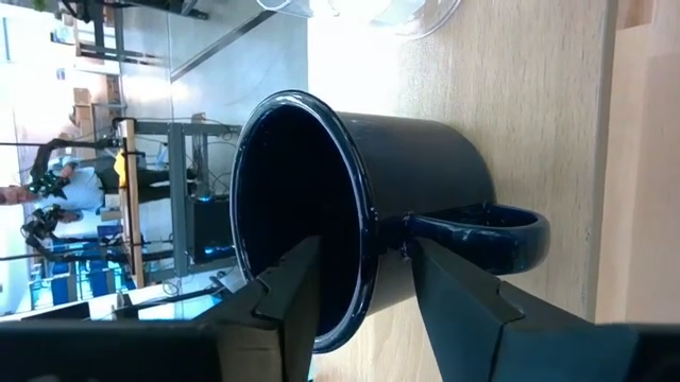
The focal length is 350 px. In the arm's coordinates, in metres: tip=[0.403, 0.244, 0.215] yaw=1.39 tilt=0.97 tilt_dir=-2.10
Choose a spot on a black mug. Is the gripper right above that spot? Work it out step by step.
Black mug: pixel (414, 180)
Where the gripper would land: (374, 253)
Gap right in the picture ~ -0.001 m
Gap up in the picture ~ 0.023 m
Picture right, in the arm's axes = (cos(yaw), sin(yaw)) = (cos(1.39), sin(1.39)) = (0.180, 0.984)
Picture up, in the arm's axes = (-sin(yaw), cos(yaw)) = (-0.984, 0.180)
Move = gap right * picture right + gap up * picture up = -0.001 * (0.180, 0.984) + 0.023 * (-0.984, 0.180) = (-0.023, 0.003) m
Target = tip + move = (0.403, 0.244) + (-0.023, 0.003) = (0.380, 0.247) m
Length of the move = sqrt((-0.023)**2 + 0.003**2) = 0.023 m
Lined up (within 0.02 m)? 0.023 >= 0.02, so no
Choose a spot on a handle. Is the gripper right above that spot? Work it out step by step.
Handle: pixel (510, 233)
Where the gripper would land: (374, 253)
Gap right in the picture ~ 0.032 m
Gap up in the picture ~ 0.009 m
Picture right, in the arm's axes = (cos(yaw), sin(yaw)) = (cos(1.39), sin(1.39)) = (0.180, 0.984)
Picture up, in the arm's axes = (-sin(yaw), cos(yaw)) = (-0.984, 0.180)
Move = gap right * picture right + gap up * picture up = 0.032 * (0.180, 0.984) + 0.009 * (-0.984, 0.180) = (-0.003, 0.033) m
Target = tip + move = (0.403, 0.244) + (-0.003, 0.033) = (0.400, 0.277) m
Length of the move = sqrt((-0.003)**2 + 0.033**2) = 0.033 m
Lined up (within 0.02 m)? 0.033 >= 0.02, so no
